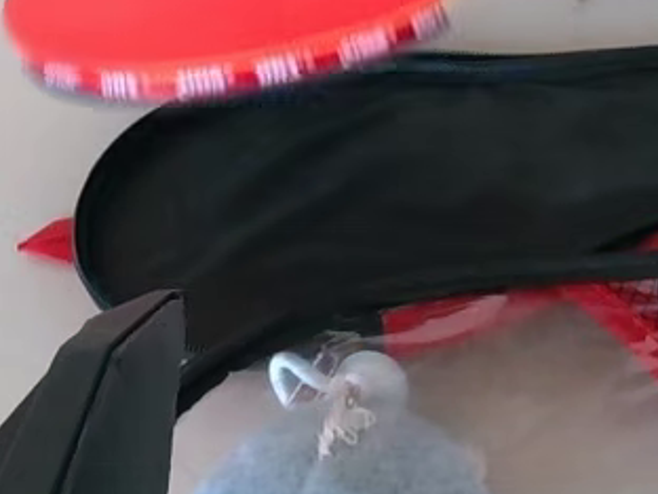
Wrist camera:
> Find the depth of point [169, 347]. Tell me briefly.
The depth is 11.7 cm.
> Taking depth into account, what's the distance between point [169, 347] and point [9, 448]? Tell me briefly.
About 3.5 cm.
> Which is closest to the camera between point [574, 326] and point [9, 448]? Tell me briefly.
Point [9, 448] is in front.
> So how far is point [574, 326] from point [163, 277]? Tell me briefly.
14.2 cm
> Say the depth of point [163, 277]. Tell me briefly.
I'd say 29.5 cm.
